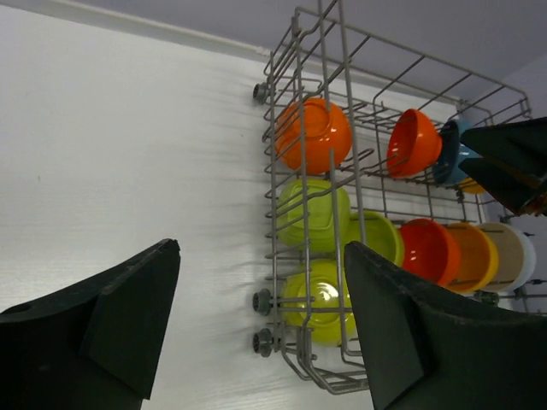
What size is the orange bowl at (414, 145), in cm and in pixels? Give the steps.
True size ≈ 9.5 cm
Edge pixels: (407, 176), (422, 114)
Apparent size = √((422 − 407)² + (176 − 114)²) = 64 px
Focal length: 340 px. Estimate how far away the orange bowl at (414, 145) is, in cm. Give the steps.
Distance = focal length × true size / apparent size = 340 × 9.5 / 64 = 50.5 cm
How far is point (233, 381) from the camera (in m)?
0.422
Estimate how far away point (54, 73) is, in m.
0.437
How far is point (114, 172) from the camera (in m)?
0.435
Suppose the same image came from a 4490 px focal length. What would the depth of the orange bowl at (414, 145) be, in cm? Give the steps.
Distance = focal length × true size / apparent size = 4490 × 9.5 / 64 = 666.5 cm
